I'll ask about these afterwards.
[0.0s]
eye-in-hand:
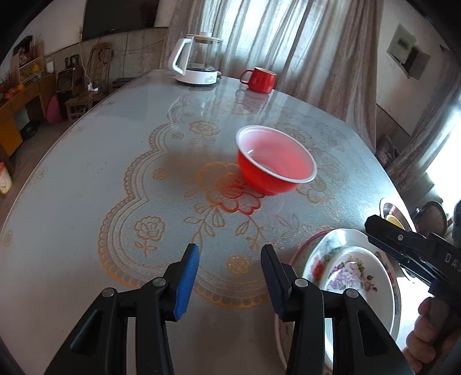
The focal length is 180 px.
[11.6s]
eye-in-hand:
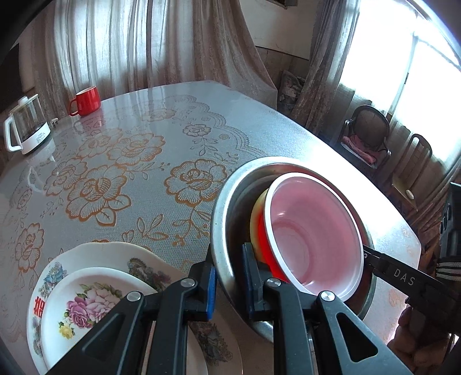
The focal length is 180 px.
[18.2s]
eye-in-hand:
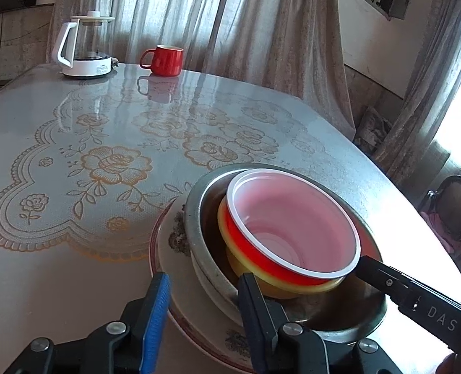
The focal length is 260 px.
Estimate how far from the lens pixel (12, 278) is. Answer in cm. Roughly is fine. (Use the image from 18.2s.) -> 14
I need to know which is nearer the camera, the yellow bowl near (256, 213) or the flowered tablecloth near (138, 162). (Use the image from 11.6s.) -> yellow bowl
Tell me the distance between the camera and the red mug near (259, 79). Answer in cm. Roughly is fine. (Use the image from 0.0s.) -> 49
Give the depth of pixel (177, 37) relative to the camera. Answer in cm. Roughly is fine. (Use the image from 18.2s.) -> 158
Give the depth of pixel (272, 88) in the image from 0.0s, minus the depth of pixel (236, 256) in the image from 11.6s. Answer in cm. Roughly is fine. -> 41
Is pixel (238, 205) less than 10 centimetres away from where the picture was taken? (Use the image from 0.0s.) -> Nope.
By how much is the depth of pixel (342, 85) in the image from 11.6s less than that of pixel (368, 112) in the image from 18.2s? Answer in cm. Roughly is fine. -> 96
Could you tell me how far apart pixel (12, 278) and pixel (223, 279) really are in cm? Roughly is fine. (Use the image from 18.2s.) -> 17
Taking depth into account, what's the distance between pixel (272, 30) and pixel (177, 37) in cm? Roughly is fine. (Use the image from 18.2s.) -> 68
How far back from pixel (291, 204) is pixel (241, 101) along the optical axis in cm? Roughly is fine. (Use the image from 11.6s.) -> 32
